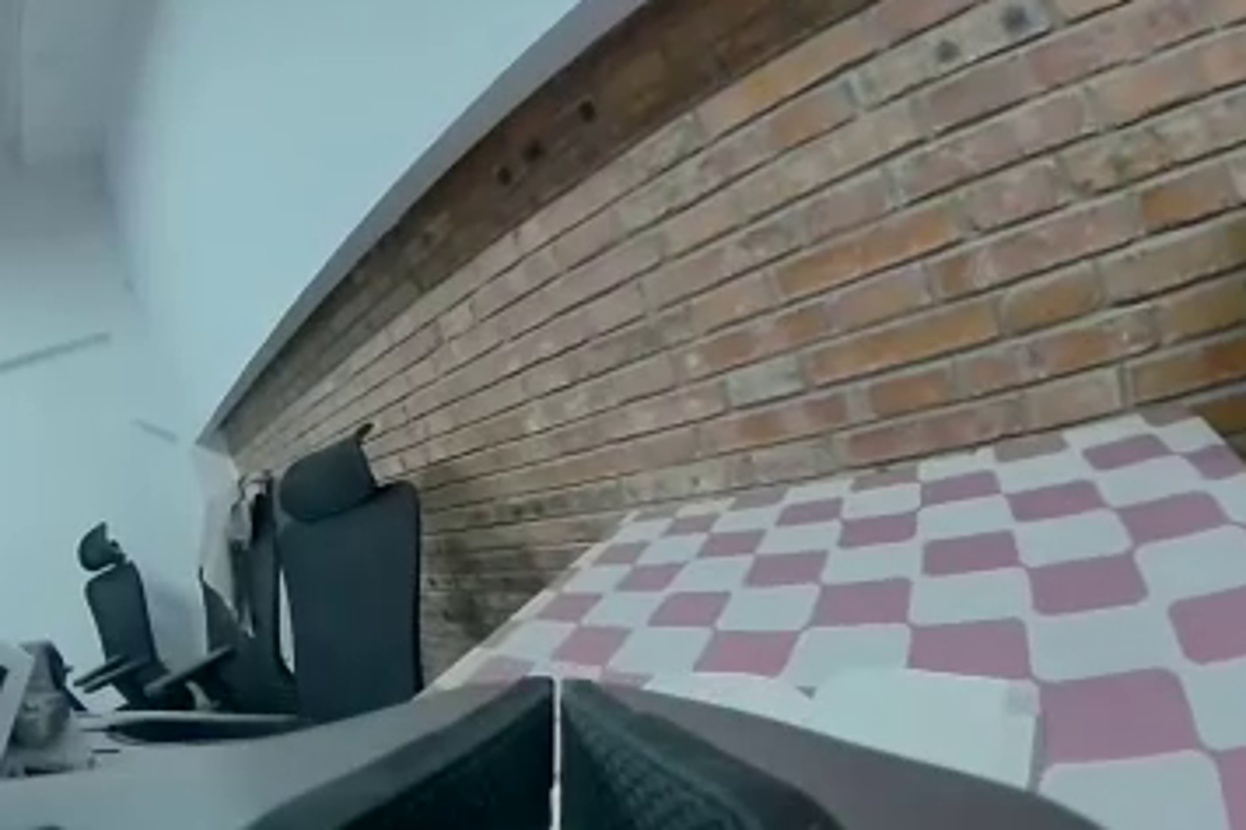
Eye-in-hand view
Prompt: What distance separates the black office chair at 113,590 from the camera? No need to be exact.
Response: Estimated at 1.75 m.

